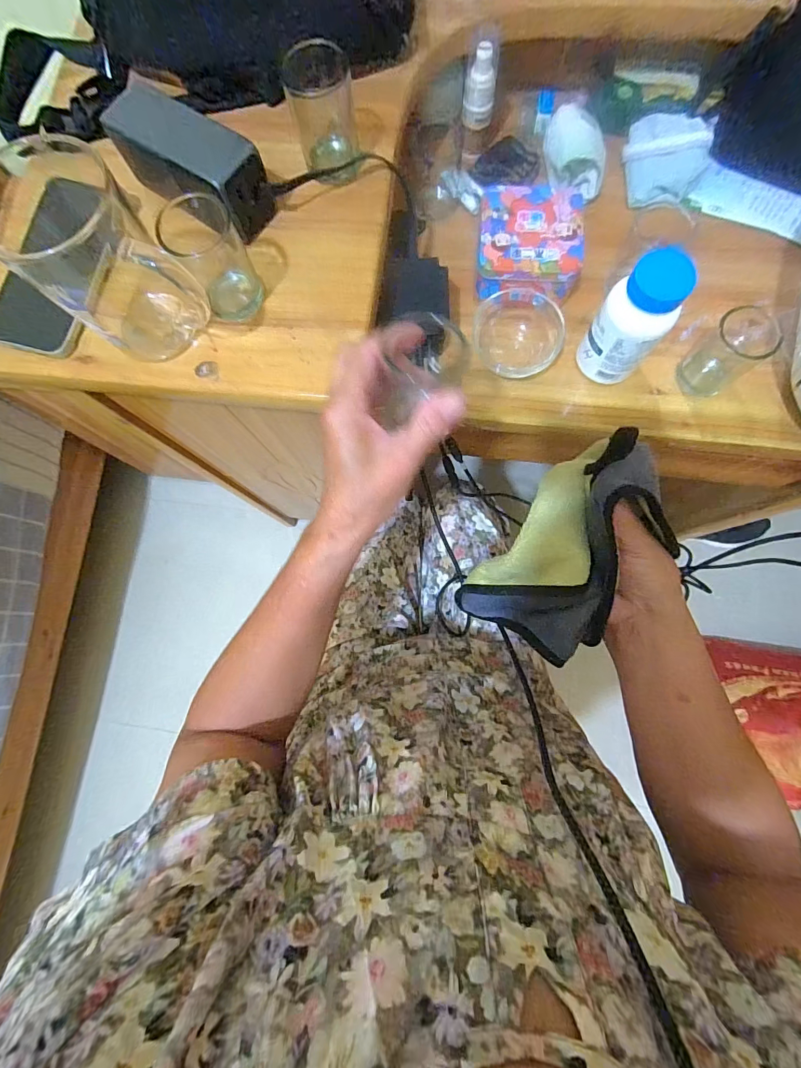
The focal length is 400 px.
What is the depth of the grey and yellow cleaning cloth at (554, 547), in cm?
29.6
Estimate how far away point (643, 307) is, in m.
0.34
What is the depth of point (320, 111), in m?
0.31
